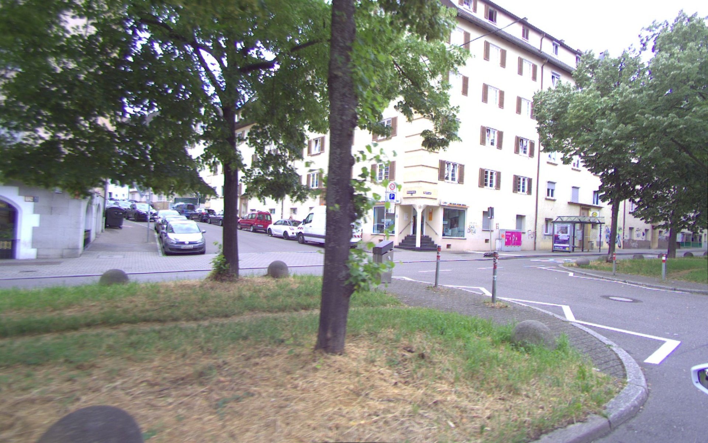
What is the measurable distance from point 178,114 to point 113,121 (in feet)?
3.45

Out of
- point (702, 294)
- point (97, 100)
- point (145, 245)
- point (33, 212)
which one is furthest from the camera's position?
point (145, 245)

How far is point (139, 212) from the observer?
32.3 meters

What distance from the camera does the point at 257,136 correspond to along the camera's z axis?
607 cm

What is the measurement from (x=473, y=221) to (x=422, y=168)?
5.96m

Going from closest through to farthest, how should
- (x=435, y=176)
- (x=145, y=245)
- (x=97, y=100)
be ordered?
(x=97, y=100) < (x=145, y=245) < (x=435, y=176)

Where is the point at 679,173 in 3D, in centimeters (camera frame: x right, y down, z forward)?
(1258, -191, 1415)

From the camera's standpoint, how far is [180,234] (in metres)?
16.6

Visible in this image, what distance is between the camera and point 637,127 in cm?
1135

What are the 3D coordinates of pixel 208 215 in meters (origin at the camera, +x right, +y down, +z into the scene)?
(-15.31, -0.90, 37.40)

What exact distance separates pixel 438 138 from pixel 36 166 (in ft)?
19.0

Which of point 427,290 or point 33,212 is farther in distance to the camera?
point 33,212

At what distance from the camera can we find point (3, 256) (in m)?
13.4

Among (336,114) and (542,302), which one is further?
(542,302)

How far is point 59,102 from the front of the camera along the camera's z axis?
4.38 metres

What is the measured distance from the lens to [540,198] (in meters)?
30.8

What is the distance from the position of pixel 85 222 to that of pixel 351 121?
1958cm

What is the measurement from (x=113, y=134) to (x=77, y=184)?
3.47ft

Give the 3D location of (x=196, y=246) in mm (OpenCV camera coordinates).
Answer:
(-7425, 1008, 16819)

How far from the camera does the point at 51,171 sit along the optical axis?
424 cm

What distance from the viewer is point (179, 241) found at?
16382mm

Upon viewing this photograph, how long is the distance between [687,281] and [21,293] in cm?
1726

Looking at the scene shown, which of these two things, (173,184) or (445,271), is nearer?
(173,184)
